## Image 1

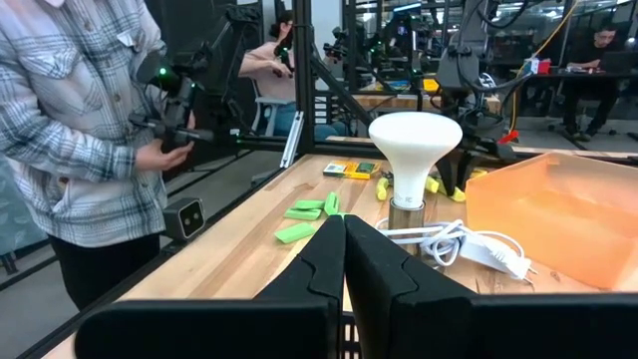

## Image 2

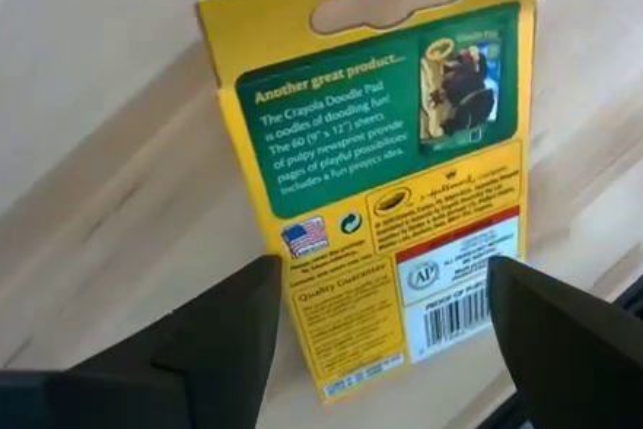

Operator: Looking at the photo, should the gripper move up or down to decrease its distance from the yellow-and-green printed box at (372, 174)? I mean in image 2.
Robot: up
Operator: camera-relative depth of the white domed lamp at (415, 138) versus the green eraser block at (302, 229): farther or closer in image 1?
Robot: closer
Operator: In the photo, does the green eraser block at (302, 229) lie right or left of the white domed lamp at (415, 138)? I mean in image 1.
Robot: left
